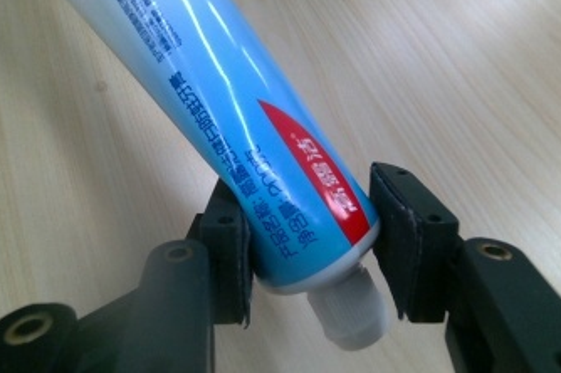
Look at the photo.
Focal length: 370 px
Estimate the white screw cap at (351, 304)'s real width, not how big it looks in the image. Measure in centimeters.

1.5 cm

